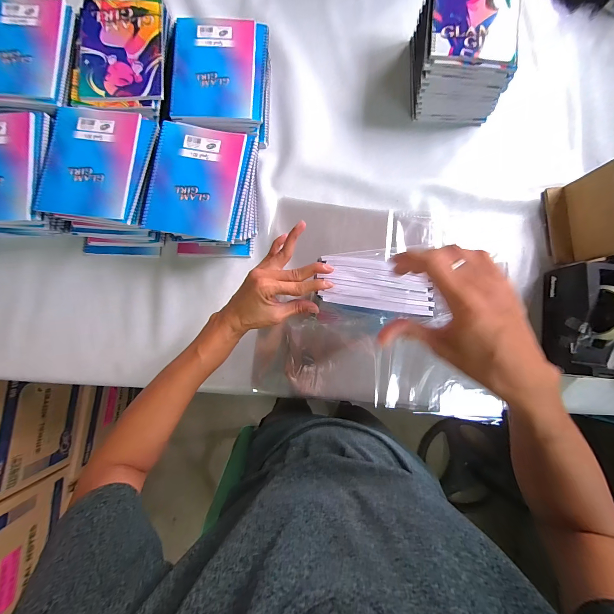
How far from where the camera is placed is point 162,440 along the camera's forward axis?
0.34 meters

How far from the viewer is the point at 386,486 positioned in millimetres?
294

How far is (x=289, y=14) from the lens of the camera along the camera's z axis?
0.63 metres

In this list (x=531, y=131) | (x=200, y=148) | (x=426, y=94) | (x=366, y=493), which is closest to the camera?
(x=366, y=493)

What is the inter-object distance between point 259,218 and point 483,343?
0.48 metres

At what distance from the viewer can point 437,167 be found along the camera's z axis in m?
0.60

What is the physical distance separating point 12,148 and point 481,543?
860 mm

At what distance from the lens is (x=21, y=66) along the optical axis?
1.687 ft

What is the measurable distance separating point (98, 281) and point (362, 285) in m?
0.53

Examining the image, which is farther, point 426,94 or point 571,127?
point 571,127

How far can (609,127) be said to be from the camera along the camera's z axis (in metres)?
0.61

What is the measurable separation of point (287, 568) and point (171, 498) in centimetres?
145.9

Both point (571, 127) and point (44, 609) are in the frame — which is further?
point (571, 127)

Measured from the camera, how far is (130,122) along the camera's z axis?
506 millimetres

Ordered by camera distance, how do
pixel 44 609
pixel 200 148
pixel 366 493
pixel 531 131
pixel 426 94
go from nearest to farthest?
1. pixel 44 609
2. pixel 366 493
3. pixel 200 148
4. pixel 426 94
5. pixel 531 131

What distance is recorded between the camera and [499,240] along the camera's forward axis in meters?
0.58

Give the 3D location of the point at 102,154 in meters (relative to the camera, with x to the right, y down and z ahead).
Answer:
(-0.364, -0.272, 0.501)

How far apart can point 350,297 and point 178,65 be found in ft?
1.79

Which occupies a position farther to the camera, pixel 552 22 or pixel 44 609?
pixel 552 22

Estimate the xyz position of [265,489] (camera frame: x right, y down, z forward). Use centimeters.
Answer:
(-4.2, 18.4, 28.5)

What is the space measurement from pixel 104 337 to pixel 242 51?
1.988 ft

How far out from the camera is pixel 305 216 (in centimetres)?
58.7

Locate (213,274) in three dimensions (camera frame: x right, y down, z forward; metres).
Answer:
(-0.187, -0.066, 0.563)
